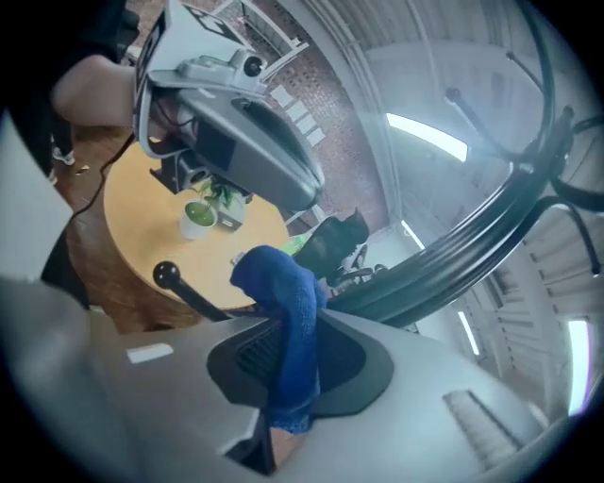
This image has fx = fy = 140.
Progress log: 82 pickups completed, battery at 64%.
Could you check if the point near (279, 289) is closer to the camera than 20 cm? (yes/no)
=> yes
For this image, determine the depth of the point at (173, 219). In cm, please.
=> 37.6
Camera-to-point at (306, 216) range? In cm, please.
=> 403.3
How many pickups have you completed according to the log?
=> I have completed 82 pickups.
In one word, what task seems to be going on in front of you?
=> Unclear
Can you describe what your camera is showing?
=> It's a fisheye view of a room with a round wooden table, a grey device near a person's arm, and a blue fabric-like object in front.
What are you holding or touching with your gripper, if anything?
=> Nothing that can be clearly seen
From the camera, how far is the point at (427, 191)? In cm, please.
=> 244.4
